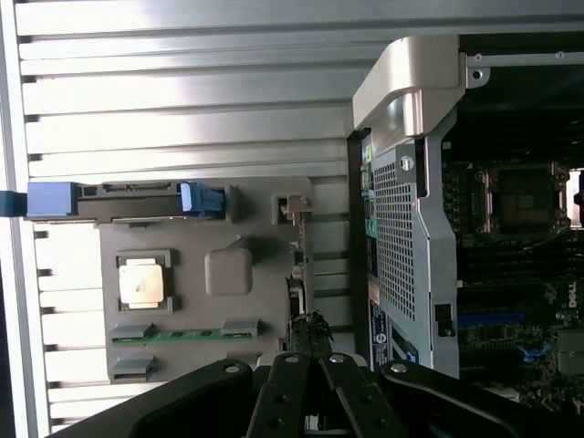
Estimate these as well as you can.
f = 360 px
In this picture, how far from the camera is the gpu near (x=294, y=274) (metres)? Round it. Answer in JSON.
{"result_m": 0.31}
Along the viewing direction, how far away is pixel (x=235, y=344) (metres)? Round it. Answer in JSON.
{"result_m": 0.37}
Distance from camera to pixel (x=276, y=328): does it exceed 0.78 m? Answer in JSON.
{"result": false}
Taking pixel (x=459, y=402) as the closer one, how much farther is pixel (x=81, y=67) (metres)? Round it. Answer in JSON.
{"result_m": 0.28}
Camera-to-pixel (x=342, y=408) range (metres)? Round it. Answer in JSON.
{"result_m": 0.08}
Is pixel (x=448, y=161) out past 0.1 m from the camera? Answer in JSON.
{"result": true}
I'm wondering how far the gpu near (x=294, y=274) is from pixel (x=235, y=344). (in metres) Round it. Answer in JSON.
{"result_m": 0.12}
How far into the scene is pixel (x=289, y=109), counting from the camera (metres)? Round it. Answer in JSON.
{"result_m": 0.37}
